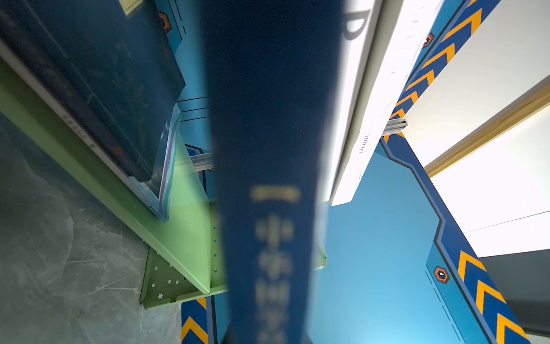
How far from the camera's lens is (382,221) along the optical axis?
72.4cm

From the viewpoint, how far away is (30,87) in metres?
0.096

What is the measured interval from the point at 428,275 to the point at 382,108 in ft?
2.403

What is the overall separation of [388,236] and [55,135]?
815 millimetres

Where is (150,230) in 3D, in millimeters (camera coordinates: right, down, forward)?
(-124, 54, 192)

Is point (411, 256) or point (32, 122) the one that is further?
point (411, 256)

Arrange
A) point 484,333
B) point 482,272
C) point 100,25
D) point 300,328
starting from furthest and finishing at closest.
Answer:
point 482,272 → point 484,333 → point 100,25 → point 300,328

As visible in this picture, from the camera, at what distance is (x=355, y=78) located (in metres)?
0.143

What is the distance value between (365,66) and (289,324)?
147 mm

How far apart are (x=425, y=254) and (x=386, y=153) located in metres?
0.369

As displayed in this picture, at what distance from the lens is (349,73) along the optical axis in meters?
0.139

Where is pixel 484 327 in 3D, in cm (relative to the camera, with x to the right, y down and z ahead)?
(59.7, 41.5, 60.5)

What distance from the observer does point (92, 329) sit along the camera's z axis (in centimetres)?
24.8

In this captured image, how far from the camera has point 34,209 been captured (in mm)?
201

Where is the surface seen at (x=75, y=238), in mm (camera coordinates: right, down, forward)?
(-257, 80, 243)

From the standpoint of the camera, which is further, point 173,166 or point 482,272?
point 482,272

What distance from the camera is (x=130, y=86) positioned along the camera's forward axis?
14.4 centimetres

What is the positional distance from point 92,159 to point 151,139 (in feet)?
0.145

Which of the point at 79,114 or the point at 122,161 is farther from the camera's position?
the point at 122,161

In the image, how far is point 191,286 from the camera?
38.2 cm

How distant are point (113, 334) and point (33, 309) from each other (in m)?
0.135

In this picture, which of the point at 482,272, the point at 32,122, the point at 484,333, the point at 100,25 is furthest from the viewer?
the point at 482,272

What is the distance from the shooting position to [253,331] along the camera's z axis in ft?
0.201
